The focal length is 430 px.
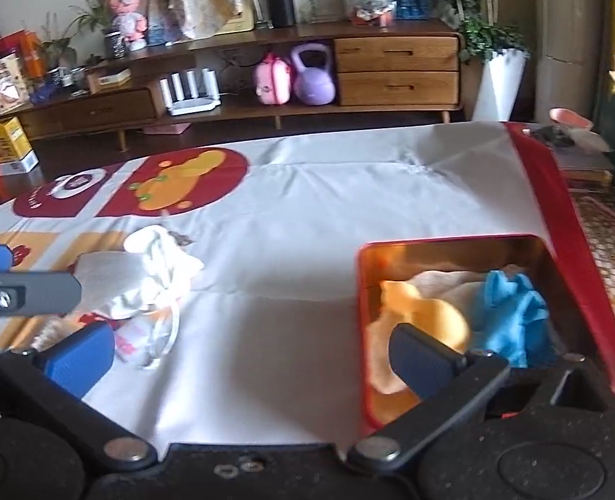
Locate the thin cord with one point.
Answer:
[176,321]

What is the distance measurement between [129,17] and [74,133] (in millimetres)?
649

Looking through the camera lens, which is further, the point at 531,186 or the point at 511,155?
the point at 511,155

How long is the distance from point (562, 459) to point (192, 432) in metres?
0.28

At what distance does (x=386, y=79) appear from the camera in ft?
5.05

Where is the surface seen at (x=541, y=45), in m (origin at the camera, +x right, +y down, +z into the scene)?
(0.982, -0.798, 1.399)

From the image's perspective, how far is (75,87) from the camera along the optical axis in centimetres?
178.0

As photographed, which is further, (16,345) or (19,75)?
(19,75)

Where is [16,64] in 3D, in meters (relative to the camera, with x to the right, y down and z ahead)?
(-1.530, -0.988, 1.731)

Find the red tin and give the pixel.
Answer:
(452,323)

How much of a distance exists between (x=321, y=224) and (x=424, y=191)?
5.58 inches

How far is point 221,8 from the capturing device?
1614mm

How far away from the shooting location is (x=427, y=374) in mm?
111

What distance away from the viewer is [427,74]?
4.935ft

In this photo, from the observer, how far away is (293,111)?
5.481 feet

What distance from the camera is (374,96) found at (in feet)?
5.21

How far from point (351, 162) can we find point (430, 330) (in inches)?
14.08

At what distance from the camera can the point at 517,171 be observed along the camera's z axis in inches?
18.62

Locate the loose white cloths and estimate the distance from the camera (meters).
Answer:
(149, 272), 0.380 meters

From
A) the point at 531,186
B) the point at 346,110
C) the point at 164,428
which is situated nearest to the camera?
the point at 164,428
